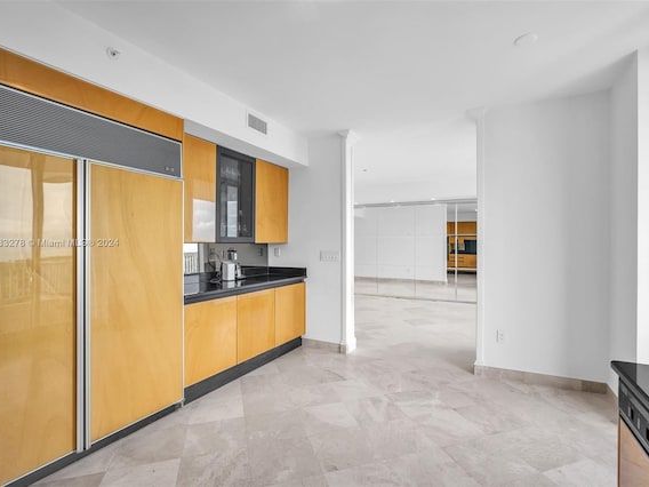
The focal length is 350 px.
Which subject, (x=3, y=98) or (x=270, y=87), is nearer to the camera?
(x=3, y=98)

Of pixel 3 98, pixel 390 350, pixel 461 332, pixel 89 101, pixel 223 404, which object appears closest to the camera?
pixel 3 98

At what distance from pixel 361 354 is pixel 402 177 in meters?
4.43

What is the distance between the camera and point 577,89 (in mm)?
2917

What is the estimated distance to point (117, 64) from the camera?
2290 mm

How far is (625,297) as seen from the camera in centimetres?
254

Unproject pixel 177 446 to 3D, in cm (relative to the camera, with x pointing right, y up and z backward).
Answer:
(-94, -131, -228)

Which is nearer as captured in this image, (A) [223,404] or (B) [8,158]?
(B) [8,158]

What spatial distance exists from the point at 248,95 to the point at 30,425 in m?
2.77

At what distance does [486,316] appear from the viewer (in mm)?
3404

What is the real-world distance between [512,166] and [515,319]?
58.2 inches

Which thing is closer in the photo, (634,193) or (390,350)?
(634,193)

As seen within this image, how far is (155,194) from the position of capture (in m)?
2.58

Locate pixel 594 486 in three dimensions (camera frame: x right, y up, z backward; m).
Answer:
(1.45, -1.30, -1.80)

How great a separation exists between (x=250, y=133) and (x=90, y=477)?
2.88m

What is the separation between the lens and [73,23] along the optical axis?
2066mm

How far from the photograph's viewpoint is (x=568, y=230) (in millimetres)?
3069

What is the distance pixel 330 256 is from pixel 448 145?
235cm

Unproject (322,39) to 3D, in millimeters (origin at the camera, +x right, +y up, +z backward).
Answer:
(-8, 1341, -2291)

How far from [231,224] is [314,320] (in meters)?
1.59

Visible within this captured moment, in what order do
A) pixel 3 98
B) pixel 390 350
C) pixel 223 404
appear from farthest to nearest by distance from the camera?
pixel 390 350 → pixel 223 404 → pixel 3 98

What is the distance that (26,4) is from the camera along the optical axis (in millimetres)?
1863

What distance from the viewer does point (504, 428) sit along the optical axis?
241 centimetres
